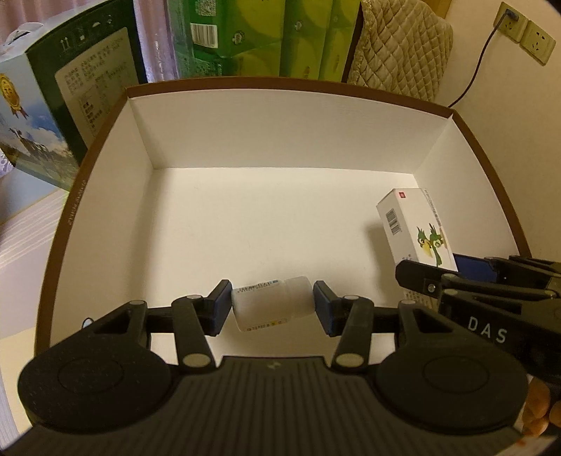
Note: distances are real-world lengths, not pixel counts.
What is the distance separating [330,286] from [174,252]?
0.475ft

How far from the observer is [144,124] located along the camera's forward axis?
223 mm

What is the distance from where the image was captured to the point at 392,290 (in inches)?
9.07

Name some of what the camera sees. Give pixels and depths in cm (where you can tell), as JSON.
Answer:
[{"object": "small white bottle", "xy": [272, 302], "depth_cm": 13.1}, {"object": "carton", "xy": [417, 228]}, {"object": "quilted cover", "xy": [400, 46]}, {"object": "box stand green packs", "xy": [267, 39]}]

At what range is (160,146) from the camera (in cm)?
25.0

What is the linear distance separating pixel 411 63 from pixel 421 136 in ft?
0.908

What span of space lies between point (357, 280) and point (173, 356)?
0.575 ft

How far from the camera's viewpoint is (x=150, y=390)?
4.6 cm

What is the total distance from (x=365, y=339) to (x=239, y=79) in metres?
0.215

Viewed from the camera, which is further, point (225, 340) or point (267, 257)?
point (267, 257)

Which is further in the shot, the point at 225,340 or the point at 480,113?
the point at 480,113

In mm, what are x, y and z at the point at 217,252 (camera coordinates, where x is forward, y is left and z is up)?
(232, 51, -26)

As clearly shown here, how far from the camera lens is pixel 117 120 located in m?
0.184

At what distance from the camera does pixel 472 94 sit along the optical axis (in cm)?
47.6

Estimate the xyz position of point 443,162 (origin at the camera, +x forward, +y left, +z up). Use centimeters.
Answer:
(25.1, -19.5, 7.0)

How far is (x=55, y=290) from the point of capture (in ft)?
0.376

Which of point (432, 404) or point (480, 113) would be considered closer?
point (432, 404)

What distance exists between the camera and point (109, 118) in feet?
0.591
